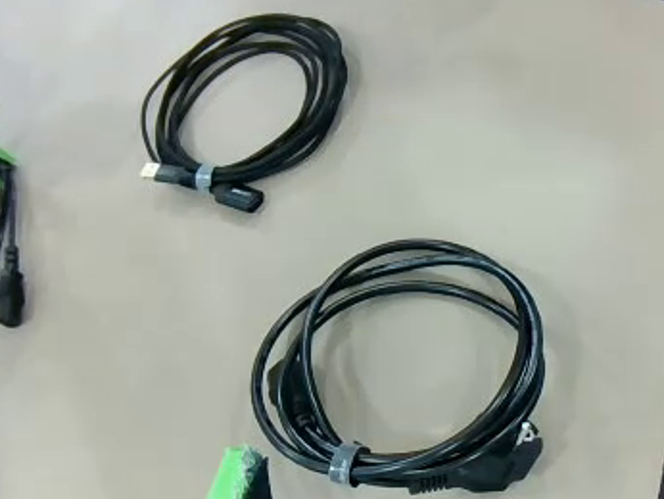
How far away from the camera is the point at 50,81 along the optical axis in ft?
2.020

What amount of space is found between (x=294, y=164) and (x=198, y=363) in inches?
5.82

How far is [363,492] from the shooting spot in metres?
0.363

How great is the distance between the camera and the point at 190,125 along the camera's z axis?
522 mm

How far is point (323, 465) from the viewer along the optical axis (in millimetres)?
335

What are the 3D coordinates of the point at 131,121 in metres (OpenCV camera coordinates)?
(-0.166, -0.105, 0.548)

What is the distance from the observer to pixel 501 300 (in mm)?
382

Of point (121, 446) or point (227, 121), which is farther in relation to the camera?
point (227, 121)

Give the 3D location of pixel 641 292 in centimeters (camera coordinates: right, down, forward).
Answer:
(17.1, 2.3, 35.6)

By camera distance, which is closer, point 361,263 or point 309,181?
point 361,263

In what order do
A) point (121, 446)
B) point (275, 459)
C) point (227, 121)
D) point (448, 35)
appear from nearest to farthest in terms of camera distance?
point (275, 459) → point (121, 446) → point (448, 35) → point (227, 121)

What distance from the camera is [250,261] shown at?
450mm

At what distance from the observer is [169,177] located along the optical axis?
0.479 meters

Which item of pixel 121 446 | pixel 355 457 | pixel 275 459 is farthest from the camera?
pixel 121 446

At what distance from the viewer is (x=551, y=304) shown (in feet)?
1.218

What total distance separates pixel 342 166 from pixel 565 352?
191mm

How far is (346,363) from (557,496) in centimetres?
14.2

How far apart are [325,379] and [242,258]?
10.4 centimetres

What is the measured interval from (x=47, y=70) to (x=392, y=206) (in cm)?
40.4

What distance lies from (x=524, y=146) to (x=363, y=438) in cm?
20.4

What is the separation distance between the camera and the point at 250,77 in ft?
1.713

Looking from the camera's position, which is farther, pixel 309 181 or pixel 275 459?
pixel 309 181

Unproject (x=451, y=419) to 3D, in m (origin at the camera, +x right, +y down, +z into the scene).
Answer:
(0.064, 0.092, 0.364)
